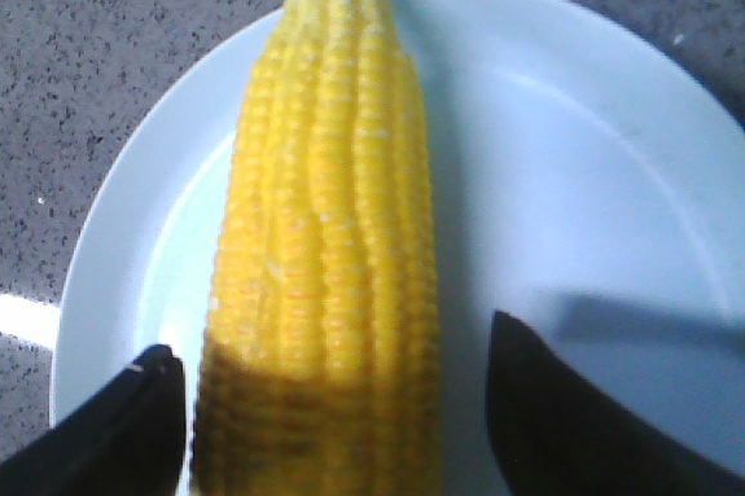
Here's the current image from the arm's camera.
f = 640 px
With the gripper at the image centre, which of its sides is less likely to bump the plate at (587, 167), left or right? left
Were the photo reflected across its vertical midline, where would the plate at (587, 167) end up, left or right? left
